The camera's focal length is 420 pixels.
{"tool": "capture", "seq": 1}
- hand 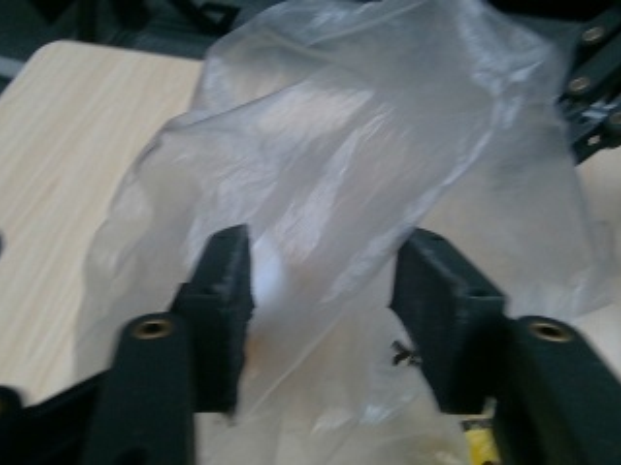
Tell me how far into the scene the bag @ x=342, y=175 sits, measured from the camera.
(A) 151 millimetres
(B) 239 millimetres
A
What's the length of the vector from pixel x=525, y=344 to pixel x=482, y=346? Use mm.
9 millimetres
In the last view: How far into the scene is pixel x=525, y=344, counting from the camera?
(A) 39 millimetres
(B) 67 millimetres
B
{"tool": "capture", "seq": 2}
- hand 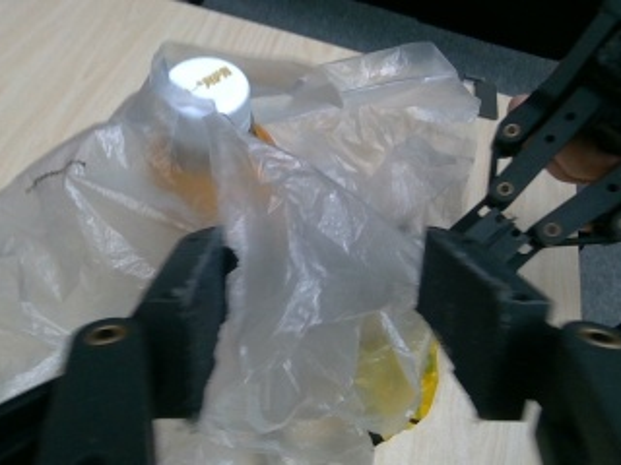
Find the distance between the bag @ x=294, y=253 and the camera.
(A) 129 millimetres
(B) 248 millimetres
A
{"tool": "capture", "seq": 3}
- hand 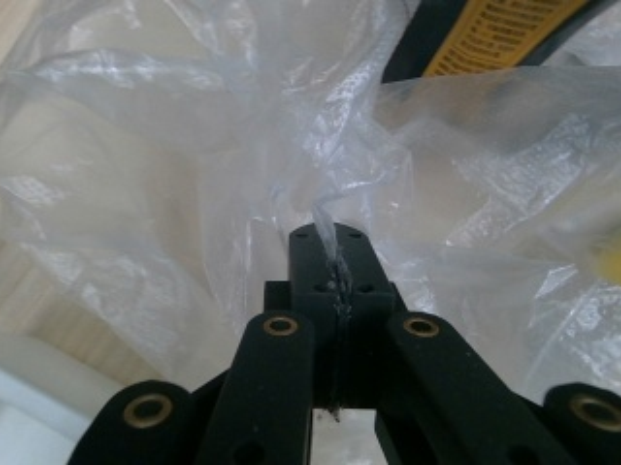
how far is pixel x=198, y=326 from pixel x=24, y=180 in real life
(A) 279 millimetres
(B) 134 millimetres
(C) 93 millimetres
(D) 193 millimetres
C
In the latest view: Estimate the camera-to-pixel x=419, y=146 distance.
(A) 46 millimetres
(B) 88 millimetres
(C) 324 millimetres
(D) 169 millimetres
D
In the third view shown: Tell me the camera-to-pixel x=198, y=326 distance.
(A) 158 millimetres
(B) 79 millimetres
A
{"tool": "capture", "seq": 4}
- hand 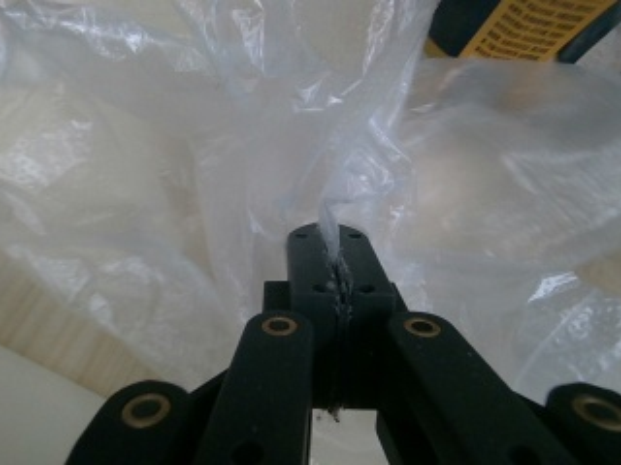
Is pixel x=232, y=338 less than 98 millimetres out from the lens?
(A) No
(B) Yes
A
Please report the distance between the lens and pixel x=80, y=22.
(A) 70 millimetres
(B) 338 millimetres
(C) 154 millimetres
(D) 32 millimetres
C
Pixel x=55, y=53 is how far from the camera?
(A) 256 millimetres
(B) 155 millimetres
B
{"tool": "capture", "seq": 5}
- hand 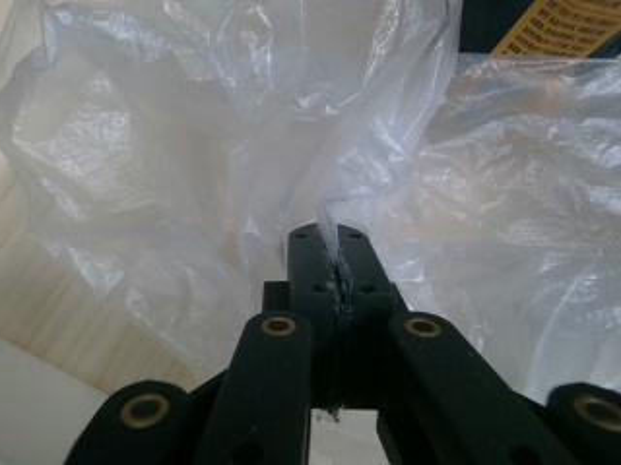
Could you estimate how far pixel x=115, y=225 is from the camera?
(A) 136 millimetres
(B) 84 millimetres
A
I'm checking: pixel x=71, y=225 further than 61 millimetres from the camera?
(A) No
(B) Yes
B
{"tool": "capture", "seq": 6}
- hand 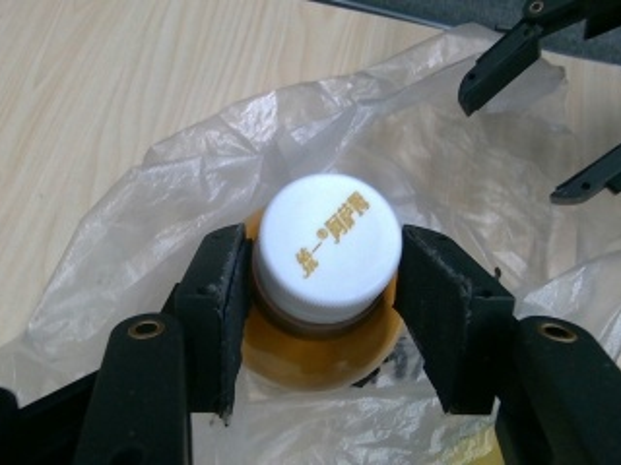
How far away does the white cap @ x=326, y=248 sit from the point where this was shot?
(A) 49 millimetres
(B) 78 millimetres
B
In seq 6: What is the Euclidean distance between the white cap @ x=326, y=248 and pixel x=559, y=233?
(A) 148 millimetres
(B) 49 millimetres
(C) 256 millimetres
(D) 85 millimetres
C
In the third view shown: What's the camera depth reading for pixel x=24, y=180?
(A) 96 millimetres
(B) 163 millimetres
B
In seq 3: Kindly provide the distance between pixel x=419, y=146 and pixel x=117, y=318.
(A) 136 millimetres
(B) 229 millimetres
A
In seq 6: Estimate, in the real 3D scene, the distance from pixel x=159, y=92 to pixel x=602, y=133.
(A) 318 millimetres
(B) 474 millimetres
A
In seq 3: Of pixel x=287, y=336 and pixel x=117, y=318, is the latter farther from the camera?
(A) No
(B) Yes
B
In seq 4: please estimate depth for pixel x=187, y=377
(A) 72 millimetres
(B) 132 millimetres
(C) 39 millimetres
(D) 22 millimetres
B
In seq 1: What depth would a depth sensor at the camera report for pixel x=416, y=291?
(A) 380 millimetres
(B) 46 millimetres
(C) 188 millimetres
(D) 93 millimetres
D
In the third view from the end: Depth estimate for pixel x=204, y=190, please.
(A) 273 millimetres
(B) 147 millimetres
B
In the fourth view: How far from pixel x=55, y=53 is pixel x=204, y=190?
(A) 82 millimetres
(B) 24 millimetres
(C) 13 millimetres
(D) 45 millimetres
A
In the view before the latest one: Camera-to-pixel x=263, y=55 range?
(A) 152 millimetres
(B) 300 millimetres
A
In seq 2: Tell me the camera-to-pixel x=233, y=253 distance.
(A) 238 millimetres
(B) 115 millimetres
B
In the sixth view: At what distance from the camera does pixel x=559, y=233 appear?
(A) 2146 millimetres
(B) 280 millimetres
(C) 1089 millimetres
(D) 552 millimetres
B
